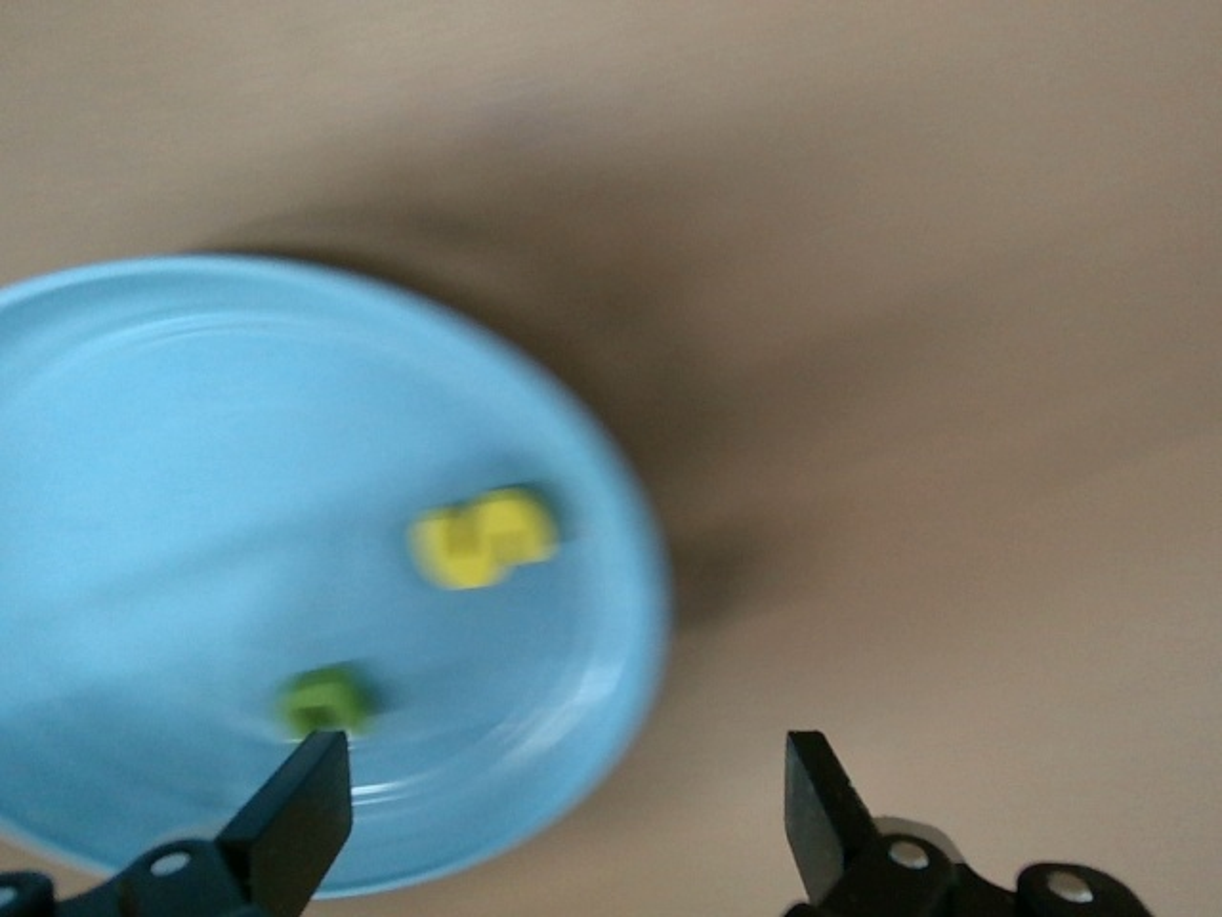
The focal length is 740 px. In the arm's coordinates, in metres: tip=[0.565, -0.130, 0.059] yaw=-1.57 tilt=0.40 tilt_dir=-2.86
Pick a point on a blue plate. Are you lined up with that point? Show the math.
Blue plate: pixel (239, 438)
Spot straight below the gripper: (557, 606)
Error right in the image ~ -0.075 m
Error up in the image ~ 0.056 m
Image right, in the arm's axes = (cos(yaw), sin(yaw)) = (cos(-1.57), sin(-1.57)) = (0.001, -1.000)
Image up, in the arm's axes = (-sin(yaw), cos(yaw)) = (1.000, 0.001)
Move = error right * image right + error up * image up = -0.075 * (0.001, -1.000) + 0.056 * (1.000, 0.001) = (0.056, 0.075) m
New position = tip + move = (0.565, -0.130) + (0.056, 0.075) = (0.621, -0.055) m
Distance to move = sqrt(0.056**2 + 0.075**2) = 0.094 m
Lined up (within 0.02 m)? 0.094 >= 0.02, so no
